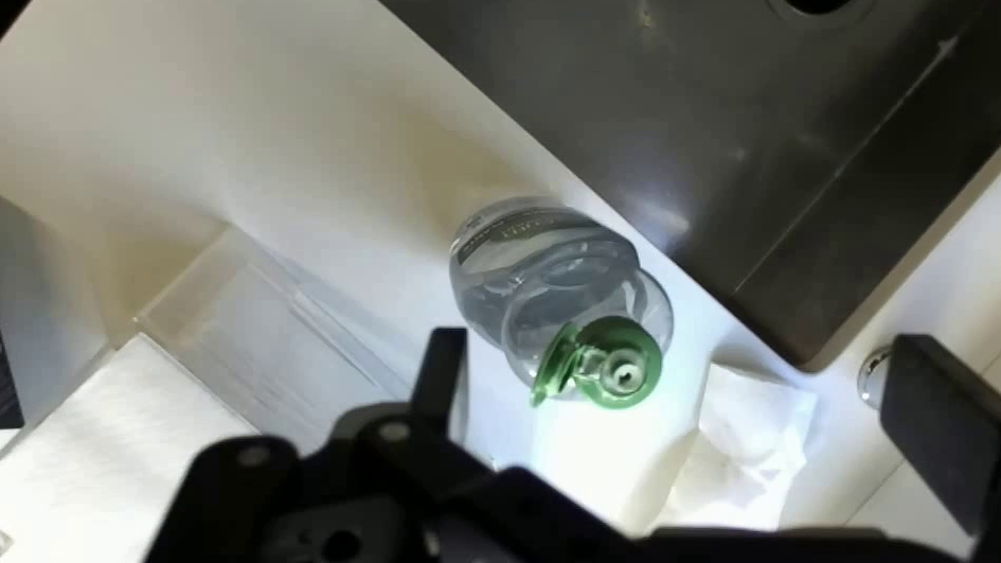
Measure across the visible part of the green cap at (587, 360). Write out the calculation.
True size: about 3.9 cm
Endpoints: (542, 359), (661, 364)
Apparent size = sqrt((661 - 542)^2 + (364 - 359)^2) = 119 px
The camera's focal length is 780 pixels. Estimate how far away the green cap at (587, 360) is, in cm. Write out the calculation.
Distance = focal length * true size / apparent size = 780 * 3.9 / 119 = 25.6 cm
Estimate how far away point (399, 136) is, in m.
0.438
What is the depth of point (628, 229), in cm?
47.8
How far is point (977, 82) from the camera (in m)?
0.674
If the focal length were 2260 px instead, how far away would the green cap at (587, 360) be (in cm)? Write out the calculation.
Distance = focal length * true size / apparent size = 2260 * 3.9 / 119 = 74.1 cm
